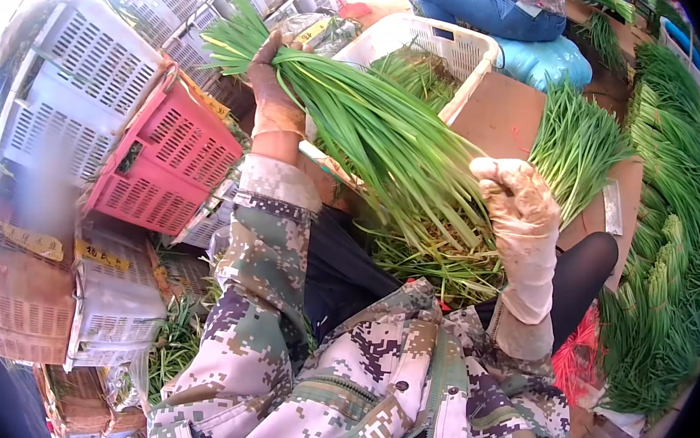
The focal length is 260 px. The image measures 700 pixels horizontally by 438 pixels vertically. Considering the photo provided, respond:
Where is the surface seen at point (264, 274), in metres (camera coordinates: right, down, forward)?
(-0.100, 0.067, 0.296)

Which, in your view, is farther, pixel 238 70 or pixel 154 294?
pixel 154 294

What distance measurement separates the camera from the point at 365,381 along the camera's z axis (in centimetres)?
23.4

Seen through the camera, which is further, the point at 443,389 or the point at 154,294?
the point at 154,294

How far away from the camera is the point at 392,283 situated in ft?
1.488

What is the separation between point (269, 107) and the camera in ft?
0.944

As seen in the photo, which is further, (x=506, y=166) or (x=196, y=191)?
(x=196, y=191)

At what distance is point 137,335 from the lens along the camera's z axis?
0.581 m

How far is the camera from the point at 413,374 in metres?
0.246

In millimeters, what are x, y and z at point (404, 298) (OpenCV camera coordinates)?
(97, 140, 446)

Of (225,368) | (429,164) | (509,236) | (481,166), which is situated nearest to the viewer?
(225,368)

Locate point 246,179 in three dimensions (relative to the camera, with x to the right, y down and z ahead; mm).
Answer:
(-127, -48, 303)

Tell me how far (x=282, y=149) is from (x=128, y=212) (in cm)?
59.3

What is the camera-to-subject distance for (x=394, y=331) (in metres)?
0.328

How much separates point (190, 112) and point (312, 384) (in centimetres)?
63.8

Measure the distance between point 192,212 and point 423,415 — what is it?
817mm

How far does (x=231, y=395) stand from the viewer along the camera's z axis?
0.177 m

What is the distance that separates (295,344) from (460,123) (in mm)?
638

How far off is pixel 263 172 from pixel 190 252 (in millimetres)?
862

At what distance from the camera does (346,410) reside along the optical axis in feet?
0.631

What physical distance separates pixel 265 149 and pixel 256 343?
0.223m

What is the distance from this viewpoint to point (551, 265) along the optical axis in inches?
7.64

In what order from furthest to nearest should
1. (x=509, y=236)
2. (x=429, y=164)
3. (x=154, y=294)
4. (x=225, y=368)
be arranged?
(x=154, y=294) > (x=429, y=164) > (x=509, y=236) > (x=225, y=368)
